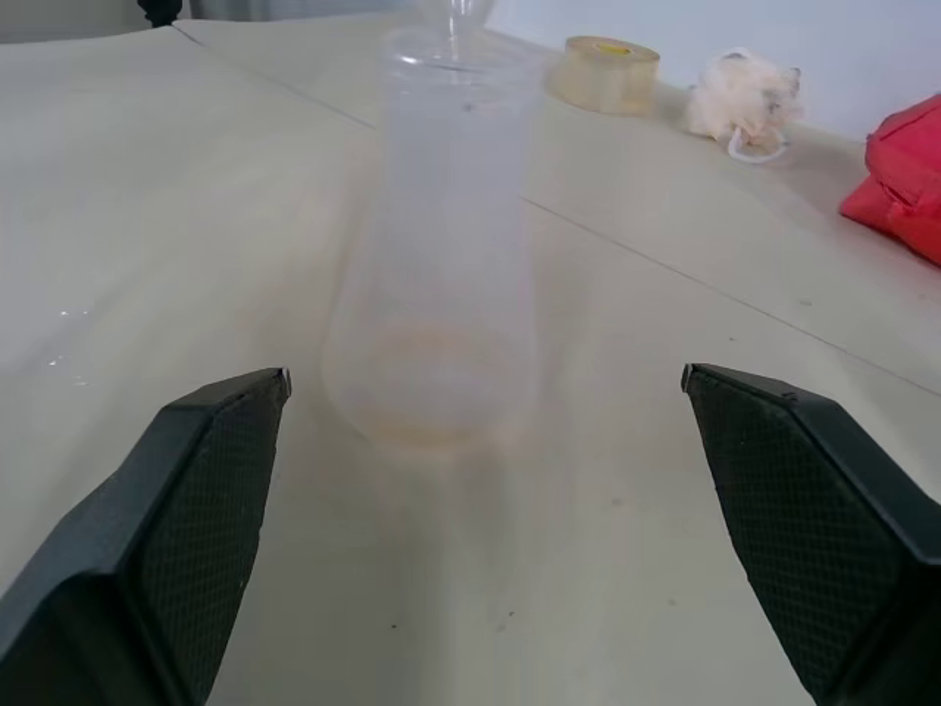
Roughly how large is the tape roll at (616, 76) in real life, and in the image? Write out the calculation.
Actual size: about 10.0 cm
Endpoints: (556, 67), (653, 83)
Apparent size = sqrt((653 - 556)^2 + (83 - 67)^2) = 98 px
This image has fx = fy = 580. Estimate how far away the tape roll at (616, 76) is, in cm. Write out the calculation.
Distance = focal length * actual size / apparent size = 580 * 10.0 / 98 = 59.2 cm
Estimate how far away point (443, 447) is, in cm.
22.4
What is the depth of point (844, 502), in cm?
6.4
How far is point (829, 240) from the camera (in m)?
0.41
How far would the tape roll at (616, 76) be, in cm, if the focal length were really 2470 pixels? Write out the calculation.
Distance = focal length * actual size / apparent size = 2470 * 10.0 / 98 = 252.0 cm
